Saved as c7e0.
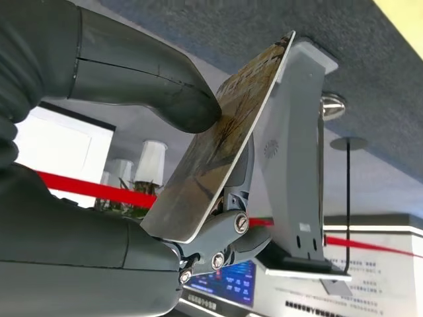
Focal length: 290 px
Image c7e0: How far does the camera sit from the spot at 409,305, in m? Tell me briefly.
Around 4.14m.
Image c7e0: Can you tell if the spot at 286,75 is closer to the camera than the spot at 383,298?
Yes.
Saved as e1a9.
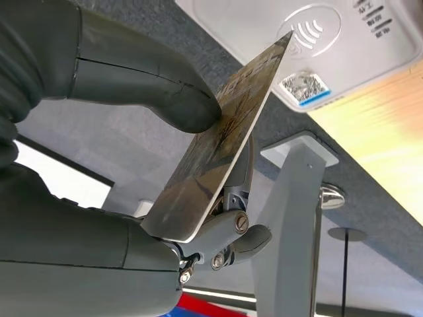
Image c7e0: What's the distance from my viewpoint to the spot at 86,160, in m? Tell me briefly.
2.41m, roughly.
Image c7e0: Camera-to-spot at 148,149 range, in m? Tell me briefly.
2.81m from the camera.
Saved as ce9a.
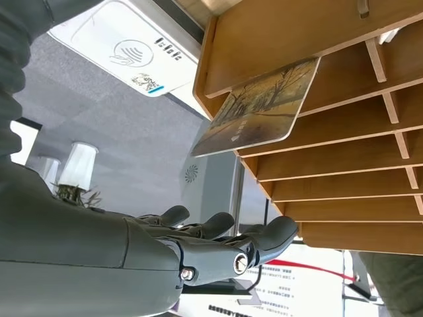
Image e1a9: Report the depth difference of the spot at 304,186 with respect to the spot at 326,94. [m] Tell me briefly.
About 1.17m further away.
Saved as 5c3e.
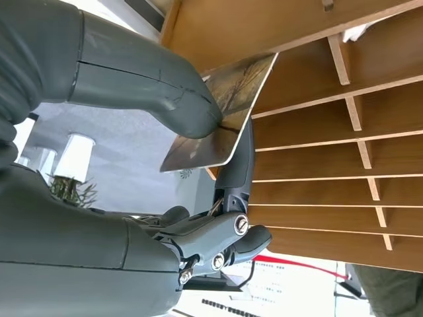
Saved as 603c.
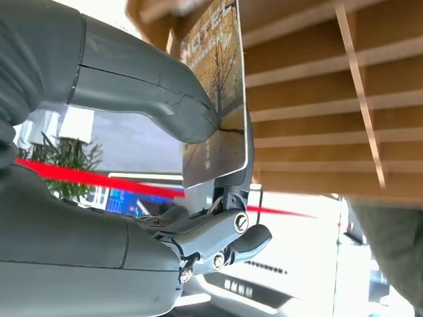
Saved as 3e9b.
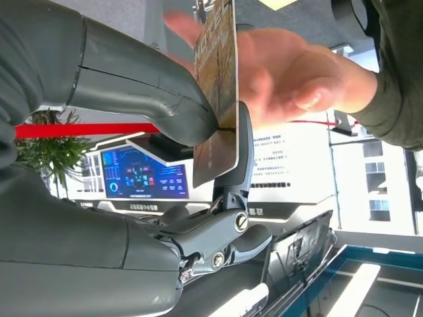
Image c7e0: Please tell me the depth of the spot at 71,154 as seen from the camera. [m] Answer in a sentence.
It's 2.35m away.
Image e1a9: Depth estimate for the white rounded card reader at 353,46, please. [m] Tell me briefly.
About 0.14m from the camera.
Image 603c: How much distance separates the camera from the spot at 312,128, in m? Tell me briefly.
Somewhere near 0.19m.
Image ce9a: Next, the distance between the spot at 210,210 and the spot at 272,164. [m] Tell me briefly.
About 1.13m apart.
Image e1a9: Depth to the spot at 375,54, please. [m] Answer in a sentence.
It's 0.14m away.
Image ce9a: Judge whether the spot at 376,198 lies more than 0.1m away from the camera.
Yes.
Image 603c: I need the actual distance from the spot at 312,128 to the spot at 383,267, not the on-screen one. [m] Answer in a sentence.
I'd say 0.67m.
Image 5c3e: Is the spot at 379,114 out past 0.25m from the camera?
No.
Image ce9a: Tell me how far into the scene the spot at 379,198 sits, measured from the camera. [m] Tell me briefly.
0.20m, roughly.
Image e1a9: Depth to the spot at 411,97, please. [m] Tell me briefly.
Maybe 0.19m.
